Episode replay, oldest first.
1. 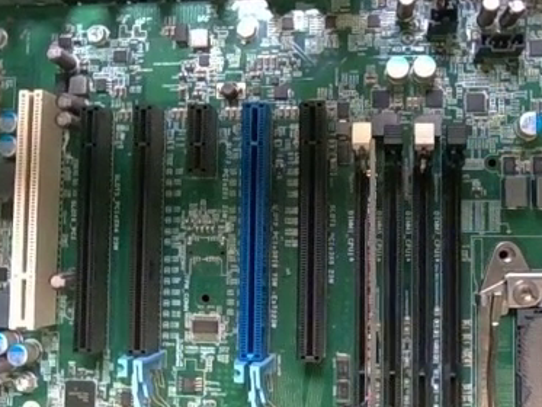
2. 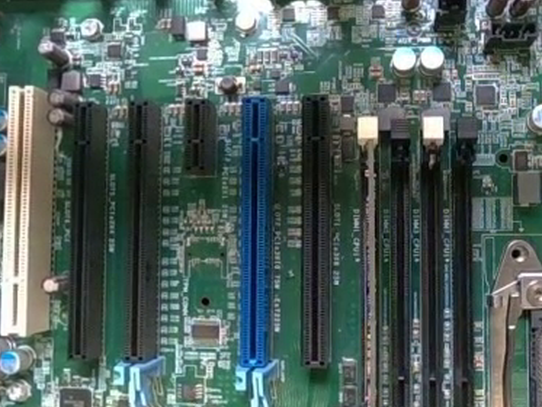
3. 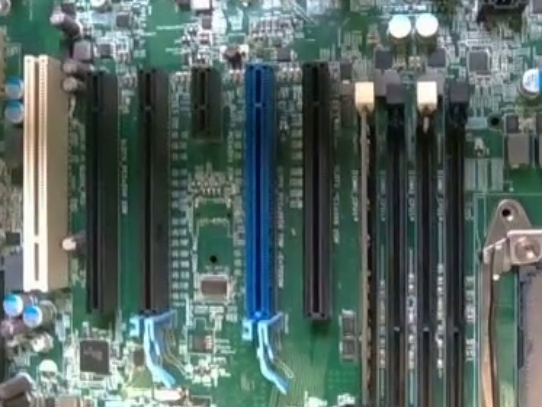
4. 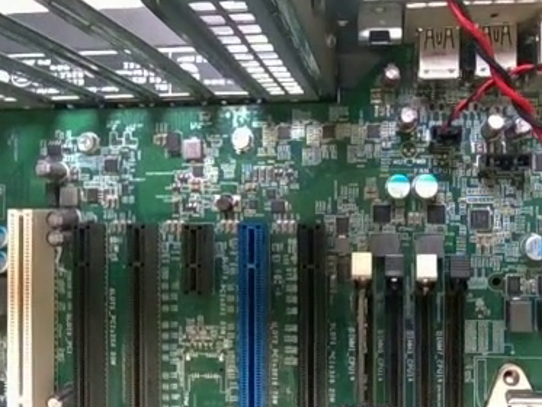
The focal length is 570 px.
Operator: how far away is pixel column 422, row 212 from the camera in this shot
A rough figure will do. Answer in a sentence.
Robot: In this image, the depth of pixel column 422, row 212 is roughly 8 inches.
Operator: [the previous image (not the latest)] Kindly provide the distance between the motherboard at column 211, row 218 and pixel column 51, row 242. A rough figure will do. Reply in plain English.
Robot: Straight-line distance, the motherboard at column 211, row 218 to pixel column 51, row 242: 2 inches.
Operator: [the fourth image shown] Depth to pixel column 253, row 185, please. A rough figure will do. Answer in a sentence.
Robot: The distance from the camera to pixel column 253, row 185 comes out to 8 inches.
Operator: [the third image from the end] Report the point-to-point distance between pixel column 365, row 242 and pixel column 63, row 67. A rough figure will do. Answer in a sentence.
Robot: Pixel column 63, row 67 lies at a distance from pixel column 365, row 242 of about 5 inches.
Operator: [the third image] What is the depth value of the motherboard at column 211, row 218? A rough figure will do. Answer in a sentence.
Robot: The distance from the camera to the motherboard at column 211, row 218 comes out to 9 inches.
